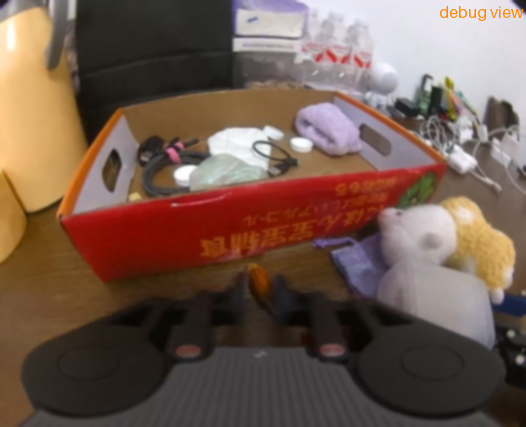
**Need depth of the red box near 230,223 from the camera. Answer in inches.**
5.9 in from the camera.

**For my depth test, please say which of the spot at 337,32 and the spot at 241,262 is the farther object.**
The spot at 337,32 lies farther out.

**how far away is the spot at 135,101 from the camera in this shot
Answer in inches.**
12.6 in from the camera.

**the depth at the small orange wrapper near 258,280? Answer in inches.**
Maybe 6.3 in.

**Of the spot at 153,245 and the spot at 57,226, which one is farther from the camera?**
Farther: the spot at 57,226

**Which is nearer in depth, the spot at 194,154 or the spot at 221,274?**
It's the spot at 221,274.

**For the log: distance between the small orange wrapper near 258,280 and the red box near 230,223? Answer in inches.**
Roughly 1.7 in.

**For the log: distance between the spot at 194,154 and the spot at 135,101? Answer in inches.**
My estimate is 6.6 in.

